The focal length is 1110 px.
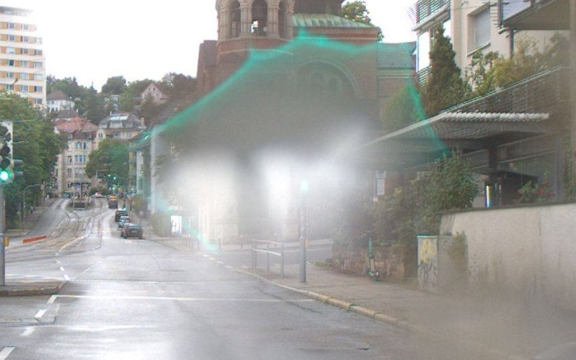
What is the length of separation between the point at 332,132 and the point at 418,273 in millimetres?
44855

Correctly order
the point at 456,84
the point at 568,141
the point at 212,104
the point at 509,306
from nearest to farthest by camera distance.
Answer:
the point at 509,306, the point at 568,141, the point at 456,84, the point at 212,104

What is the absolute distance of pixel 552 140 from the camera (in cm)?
2765

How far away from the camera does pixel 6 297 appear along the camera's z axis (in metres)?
22.4

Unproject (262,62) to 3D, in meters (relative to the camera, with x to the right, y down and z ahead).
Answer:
(-1.56, -6.72, 67.57)

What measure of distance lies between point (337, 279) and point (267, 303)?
24.8 feet

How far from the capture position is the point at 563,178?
26034 millimetres

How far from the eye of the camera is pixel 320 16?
78.5 meters

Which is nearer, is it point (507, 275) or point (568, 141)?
point (507, 275)

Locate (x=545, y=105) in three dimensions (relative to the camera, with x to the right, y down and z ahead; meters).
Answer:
(6.04, -1.67, 27.28)

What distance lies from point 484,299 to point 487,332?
20.9 feet

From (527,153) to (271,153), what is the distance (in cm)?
4340

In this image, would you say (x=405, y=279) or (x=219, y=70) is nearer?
(x=405, y=279)

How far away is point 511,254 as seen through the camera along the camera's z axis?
2113 cm

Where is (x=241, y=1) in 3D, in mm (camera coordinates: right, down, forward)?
(-2860, -10347, 67895)

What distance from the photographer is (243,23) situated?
67720mm

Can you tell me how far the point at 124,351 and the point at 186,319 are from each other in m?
4.65

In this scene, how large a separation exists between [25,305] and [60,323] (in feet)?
11.5

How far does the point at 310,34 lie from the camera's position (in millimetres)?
76693

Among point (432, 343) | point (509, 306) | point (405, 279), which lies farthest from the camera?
point (405, 279)

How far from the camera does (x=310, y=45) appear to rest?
76.7m

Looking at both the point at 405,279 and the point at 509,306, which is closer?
the point at 509,306

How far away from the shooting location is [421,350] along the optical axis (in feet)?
45.1
